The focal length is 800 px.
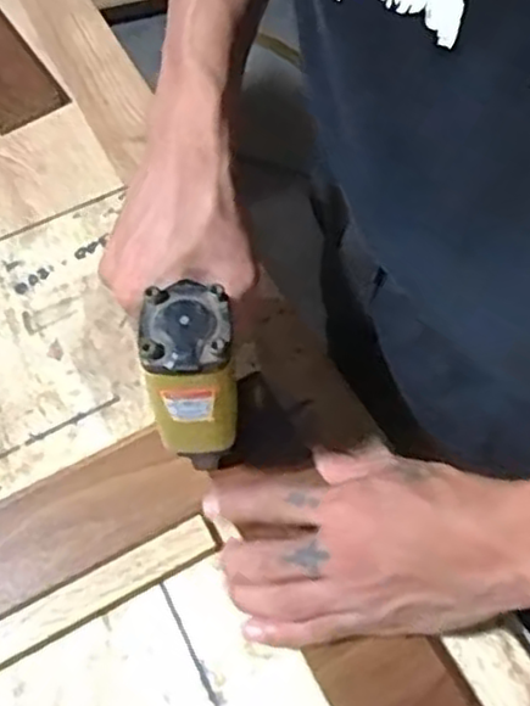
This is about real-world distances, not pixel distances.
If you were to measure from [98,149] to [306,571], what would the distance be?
1.253ft

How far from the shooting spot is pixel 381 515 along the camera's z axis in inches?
16.84

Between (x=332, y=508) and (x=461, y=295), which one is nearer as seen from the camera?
(x=461, y=295)

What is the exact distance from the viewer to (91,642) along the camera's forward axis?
47.4 cm

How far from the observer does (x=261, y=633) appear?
0.458 metres

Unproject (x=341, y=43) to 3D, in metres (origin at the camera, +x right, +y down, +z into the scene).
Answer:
(0.032, -0.125, 0.311)

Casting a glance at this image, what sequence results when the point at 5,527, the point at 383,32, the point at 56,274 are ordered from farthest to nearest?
the point at 56,274
the point at 5,527
the point at 383,32

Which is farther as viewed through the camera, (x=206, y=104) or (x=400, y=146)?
(x=206, y=104)

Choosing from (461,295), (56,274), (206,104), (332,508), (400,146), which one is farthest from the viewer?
(56,274)

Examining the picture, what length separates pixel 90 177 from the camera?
0.632 meters

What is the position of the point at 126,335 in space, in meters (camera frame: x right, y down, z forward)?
(-0.097, -0.014, 0.562)

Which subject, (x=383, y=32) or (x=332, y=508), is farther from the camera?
(x=332, y=508)

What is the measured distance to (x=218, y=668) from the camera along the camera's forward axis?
0.468 meters

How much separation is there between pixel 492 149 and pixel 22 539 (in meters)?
0.340

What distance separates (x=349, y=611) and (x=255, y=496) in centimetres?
7.3

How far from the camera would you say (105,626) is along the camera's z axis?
0.476 meters

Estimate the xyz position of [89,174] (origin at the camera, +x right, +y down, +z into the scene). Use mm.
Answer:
(-143, -146, 634)

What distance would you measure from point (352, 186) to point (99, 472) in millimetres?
240

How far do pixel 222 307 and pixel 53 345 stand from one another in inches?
8.52

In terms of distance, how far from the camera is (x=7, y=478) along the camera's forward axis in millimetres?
515

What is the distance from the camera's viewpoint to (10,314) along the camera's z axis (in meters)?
0.569

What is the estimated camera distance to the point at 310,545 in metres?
0.440

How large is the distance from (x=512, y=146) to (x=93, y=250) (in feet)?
1.242
